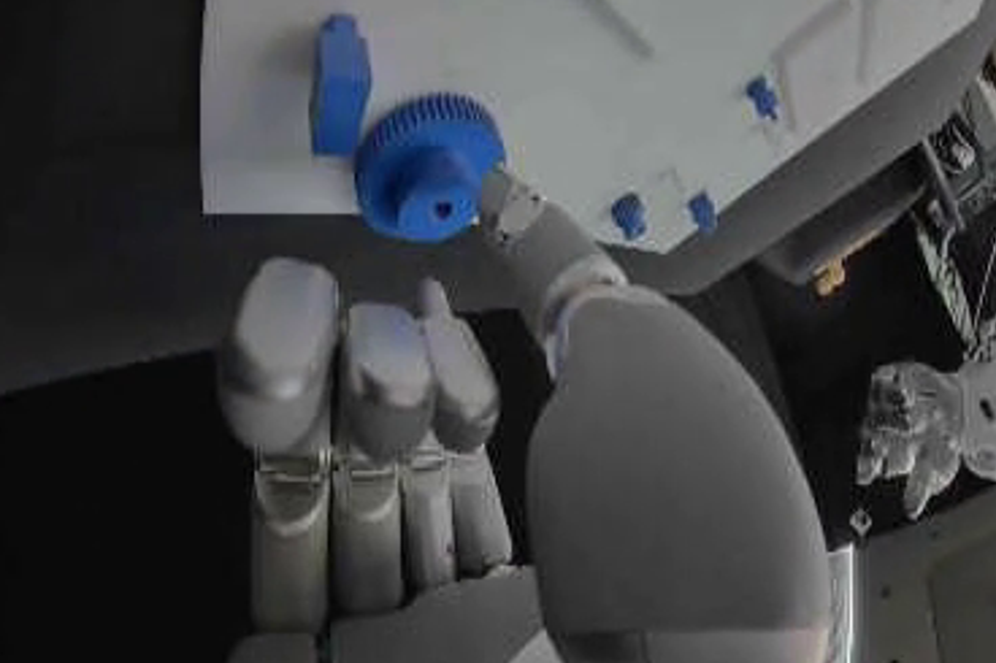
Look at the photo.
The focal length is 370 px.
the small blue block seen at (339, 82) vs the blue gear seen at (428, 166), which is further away The blue gear is the farther one.
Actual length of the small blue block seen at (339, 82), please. It comes to about 0.031 m.
